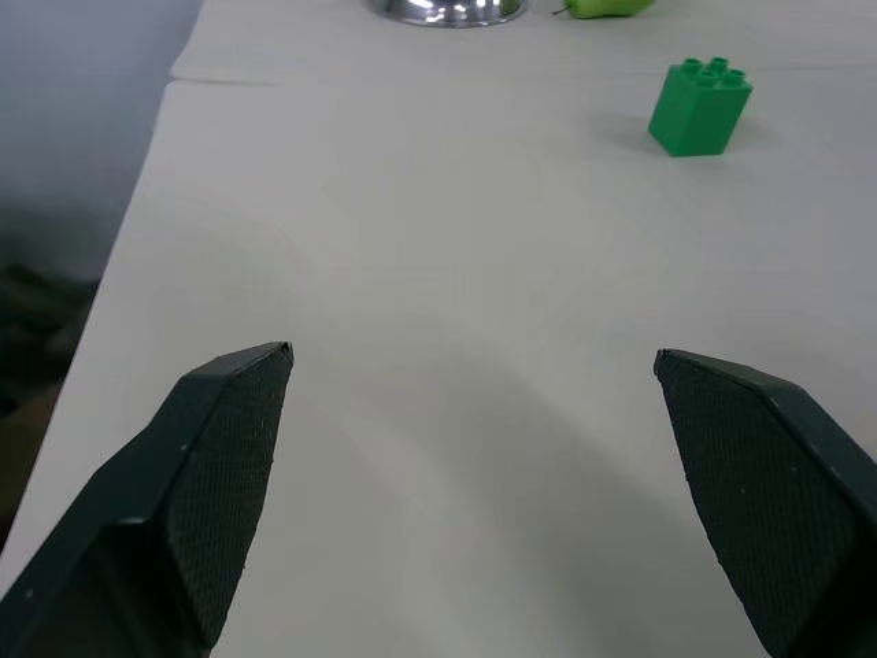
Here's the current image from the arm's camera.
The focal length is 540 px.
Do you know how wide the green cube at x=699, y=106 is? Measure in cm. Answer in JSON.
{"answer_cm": 4.1}

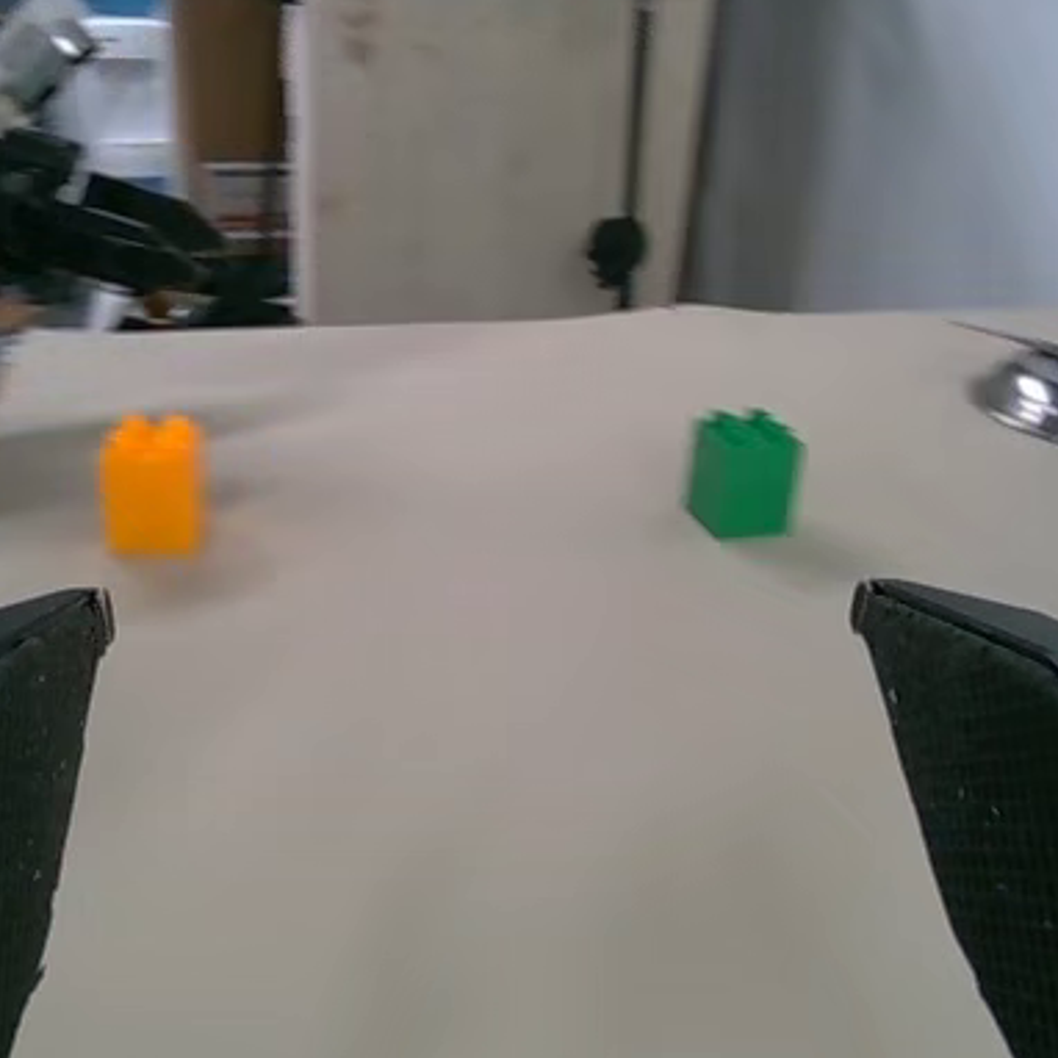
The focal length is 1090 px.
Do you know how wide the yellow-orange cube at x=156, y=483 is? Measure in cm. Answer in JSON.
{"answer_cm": 3.6}

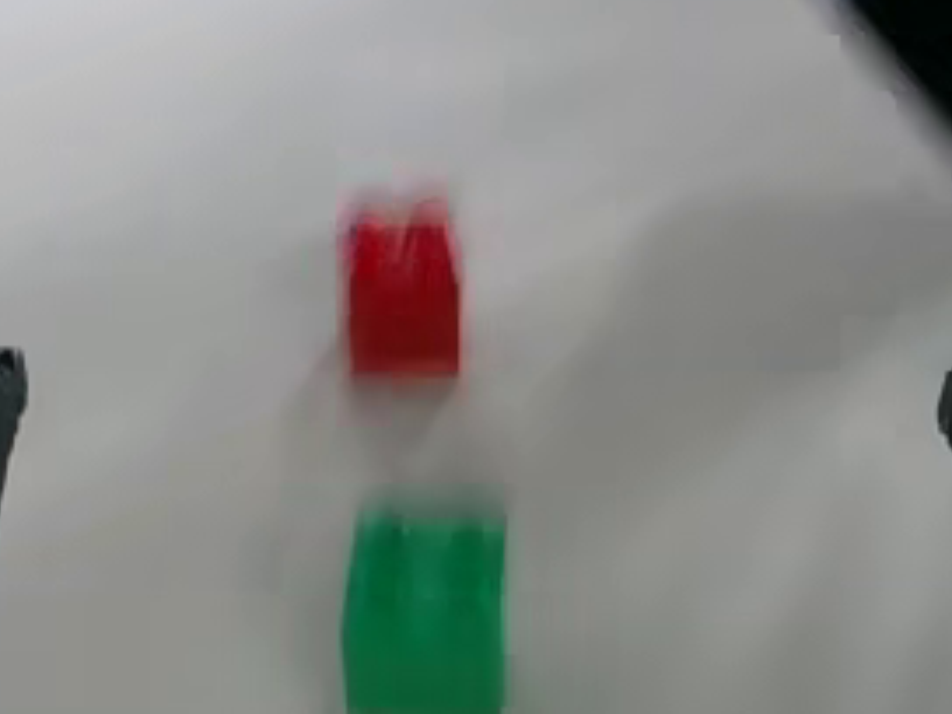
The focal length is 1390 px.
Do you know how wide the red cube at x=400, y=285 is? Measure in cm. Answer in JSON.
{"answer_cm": 2.9}

